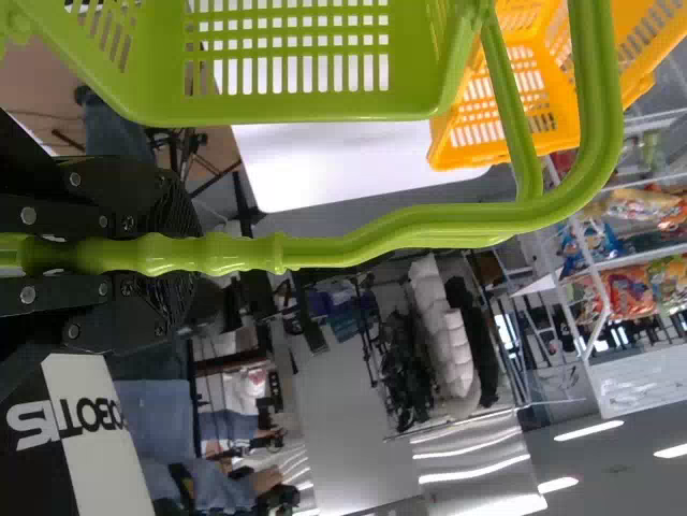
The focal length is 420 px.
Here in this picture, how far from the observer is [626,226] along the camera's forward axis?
190.5cm

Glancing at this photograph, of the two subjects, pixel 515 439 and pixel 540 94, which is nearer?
pixel 540 94

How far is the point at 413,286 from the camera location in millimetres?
3596

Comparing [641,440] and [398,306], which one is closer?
[398,306]

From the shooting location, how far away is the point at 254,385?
6.898 ft

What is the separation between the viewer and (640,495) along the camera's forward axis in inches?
165.71

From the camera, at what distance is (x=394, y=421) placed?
11.060 feet

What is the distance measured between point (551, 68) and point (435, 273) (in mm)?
2984

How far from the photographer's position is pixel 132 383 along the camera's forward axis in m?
0.991

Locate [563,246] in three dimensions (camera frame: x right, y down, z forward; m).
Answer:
(0.889, -0.029, 1.693)

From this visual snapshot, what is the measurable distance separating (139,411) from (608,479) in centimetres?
560.3

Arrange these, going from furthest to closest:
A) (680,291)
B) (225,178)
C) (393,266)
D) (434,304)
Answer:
1. (393,266)
2. (434,304)
3. (225,178)
4. (680,291)

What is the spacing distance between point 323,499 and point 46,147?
4290 millimetres

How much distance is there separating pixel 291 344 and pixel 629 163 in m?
3.973

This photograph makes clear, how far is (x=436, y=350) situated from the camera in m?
3.562

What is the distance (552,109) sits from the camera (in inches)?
24.55

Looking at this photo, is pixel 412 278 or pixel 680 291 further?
pixel 412 278

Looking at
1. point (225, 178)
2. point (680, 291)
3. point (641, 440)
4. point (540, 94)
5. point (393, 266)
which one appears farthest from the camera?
point (641, 440)

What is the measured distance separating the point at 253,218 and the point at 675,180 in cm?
205.2

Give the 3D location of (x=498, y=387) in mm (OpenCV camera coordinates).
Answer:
(1343, 1150, 3616)

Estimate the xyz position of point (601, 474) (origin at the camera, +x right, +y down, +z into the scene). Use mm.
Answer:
(3106, 2647, 5006)

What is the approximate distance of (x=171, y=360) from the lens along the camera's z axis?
1.106 meters

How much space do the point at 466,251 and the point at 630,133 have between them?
2.435 metres
